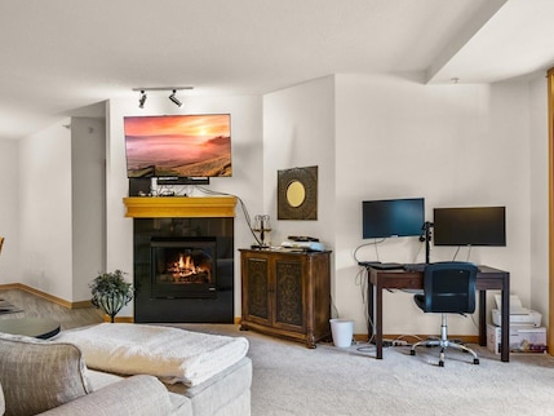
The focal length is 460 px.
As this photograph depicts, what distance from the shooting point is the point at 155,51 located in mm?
3897

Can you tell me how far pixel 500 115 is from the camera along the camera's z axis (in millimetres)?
4508

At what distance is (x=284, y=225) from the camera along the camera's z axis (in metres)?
5.06

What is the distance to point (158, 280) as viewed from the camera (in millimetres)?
5253

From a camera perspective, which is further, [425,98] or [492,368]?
[425,98]

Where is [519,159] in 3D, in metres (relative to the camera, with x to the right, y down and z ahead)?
(2.32, -0.46, 4.47)

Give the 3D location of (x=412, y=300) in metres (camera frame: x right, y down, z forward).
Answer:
(1.32, 0.91, 4.51)

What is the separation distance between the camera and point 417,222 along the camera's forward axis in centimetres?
437

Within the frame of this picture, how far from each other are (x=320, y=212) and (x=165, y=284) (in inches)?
78.7

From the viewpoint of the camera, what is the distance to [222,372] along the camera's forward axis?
2.19 metres

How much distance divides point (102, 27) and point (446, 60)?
2.78m

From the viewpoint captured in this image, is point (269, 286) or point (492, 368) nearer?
point (492, 368)

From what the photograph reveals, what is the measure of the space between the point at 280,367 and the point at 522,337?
86.3 inches

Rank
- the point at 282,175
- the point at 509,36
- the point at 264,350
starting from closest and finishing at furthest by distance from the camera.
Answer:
the point at 509,36 → the point at 264,350 → the point at 282,175

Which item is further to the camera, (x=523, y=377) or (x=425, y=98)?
(x=425, y=98)

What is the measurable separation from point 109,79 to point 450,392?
4134 mm

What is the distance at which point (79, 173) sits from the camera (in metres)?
6.26

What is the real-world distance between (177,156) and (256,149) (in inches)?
34.9

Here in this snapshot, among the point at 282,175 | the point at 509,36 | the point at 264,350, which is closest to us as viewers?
the point at 509,36

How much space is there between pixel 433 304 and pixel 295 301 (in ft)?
4.16

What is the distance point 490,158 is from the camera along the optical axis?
177 inches

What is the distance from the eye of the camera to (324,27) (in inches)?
138

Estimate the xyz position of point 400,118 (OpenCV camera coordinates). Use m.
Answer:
(1.22, -0.89, 4.60)
